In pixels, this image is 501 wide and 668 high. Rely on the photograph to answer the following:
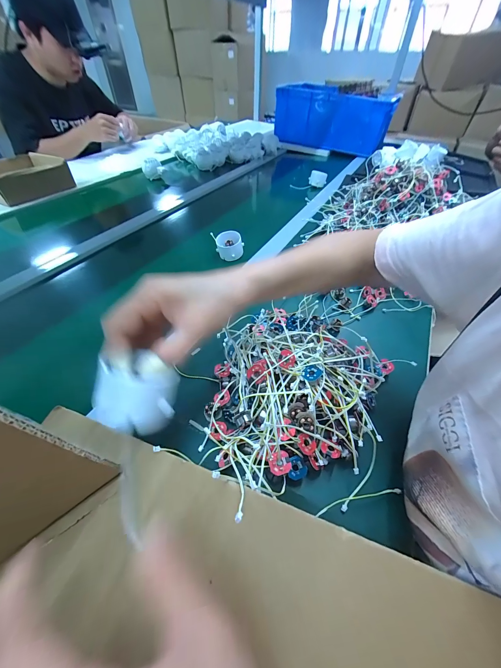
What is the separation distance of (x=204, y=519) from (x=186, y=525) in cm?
1.2

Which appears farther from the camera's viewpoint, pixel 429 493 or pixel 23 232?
pixel 23 232

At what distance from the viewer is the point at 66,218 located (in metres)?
0.808

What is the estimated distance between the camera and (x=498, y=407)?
0.167 meters

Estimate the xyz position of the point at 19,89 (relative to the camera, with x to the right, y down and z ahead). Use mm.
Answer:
(-795, -840, 896)

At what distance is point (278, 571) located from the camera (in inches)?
6.77

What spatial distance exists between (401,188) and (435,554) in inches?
25.75

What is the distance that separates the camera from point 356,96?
1045 millimetres

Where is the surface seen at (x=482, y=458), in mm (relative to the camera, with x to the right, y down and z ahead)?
(146, 78, 164)

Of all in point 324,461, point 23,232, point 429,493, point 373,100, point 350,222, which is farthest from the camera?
point 373,100

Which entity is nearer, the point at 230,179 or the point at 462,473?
the point at 462,473

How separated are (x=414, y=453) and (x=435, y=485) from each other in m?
0.027

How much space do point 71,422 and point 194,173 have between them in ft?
3.513

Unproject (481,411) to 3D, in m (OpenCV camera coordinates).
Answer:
(0.157, 0.053, 0.177)

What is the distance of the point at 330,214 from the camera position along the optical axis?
0.600 meters

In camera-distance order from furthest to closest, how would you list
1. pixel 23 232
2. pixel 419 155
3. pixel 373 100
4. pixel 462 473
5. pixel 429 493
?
1. pixel 373 100
2. pixel 419 155
3. pixel 23 232
4. pixel 429 493
5. pixel 462 473

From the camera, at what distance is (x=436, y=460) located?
0.664 ft

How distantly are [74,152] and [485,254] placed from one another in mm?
1432

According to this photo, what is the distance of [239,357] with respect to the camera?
0.306 meters

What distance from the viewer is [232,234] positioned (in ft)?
1.731

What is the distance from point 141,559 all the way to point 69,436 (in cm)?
12.1

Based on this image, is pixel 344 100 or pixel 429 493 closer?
pixel 429 493

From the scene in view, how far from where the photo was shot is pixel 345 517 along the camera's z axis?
0.769 ft
